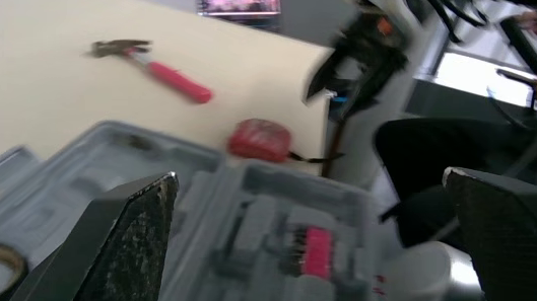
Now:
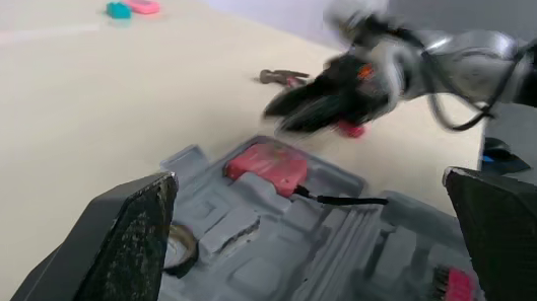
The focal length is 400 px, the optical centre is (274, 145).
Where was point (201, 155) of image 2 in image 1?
[29, 156]
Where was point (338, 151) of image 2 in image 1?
[190, 123]
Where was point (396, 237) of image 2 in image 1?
[255, 207]
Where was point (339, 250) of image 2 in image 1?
[195, 233]
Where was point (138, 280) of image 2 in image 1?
on the gripper
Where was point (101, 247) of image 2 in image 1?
on the gripper
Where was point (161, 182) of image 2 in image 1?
on the gripper
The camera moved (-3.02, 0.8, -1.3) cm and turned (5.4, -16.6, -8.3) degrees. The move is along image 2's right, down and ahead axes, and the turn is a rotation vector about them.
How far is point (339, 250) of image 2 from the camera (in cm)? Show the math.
Match in image 1: (195, 233)
Lens distortion: small
Corrected for the turn = (195, 233) rotated by (-5.4, 16.6, 8.3) degrees = (297, 267)
Disparity in x = 297 - 339 = -42 px
Pixels from centre = 297 - 274 = 23 px
Depth = (focal length · move right - pixels from centre · move ahead) / disparity = (400 · (-3.02) - 23 · (-1.3)) / (-42) = (-1208 - (-29.9)) / (-42) = -1178.1 / (-42) = 28.0 cm
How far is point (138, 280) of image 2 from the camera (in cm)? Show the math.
Match in image 1: it moves with the camera, so can't triangulate
Estimated depth ≈ 7.5 cm
